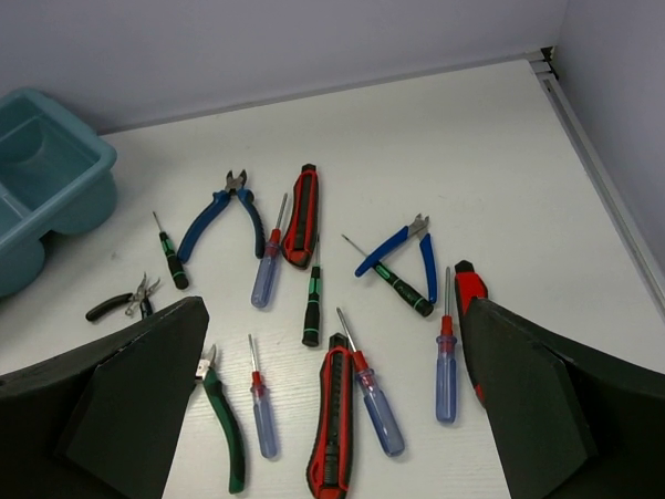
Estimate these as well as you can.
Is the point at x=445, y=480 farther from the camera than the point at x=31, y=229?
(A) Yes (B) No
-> B
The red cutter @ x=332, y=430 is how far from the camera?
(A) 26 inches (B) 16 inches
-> B
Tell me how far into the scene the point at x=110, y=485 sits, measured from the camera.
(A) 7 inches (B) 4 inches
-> B
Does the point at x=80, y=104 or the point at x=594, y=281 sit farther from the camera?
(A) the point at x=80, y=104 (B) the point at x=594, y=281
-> A
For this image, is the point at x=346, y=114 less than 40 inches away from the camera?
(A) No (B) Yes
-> B
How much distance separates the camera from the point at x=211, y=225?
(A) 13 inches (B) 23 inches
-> B
